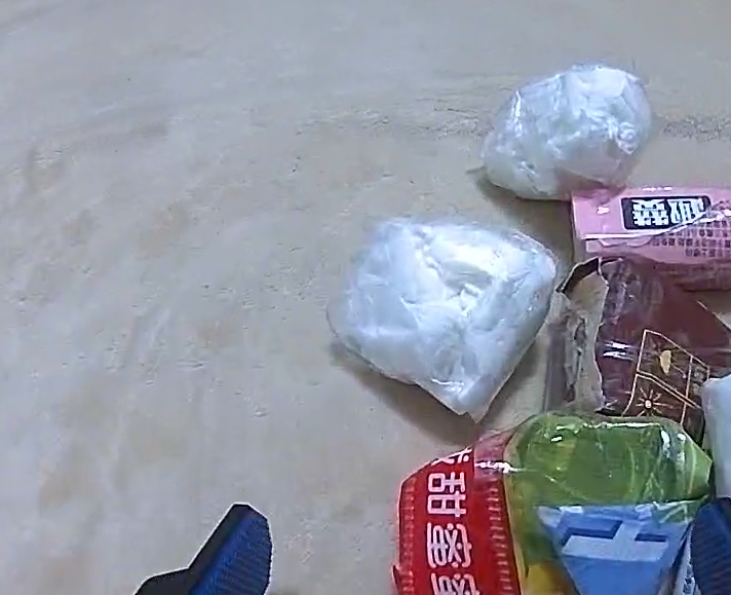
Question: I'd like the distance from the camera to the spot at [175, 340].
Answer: 0.188 m

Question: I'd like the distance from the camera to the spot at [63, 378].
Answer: 0.181 m

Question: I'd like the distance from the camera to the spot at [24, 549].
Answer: 0.146 m

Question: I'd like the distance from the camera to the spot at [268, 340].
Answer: 0.187 m

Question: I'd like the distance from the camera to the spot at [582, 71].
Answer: 0.189 m

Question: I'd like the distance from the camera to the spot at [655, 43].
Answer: 0.306 m

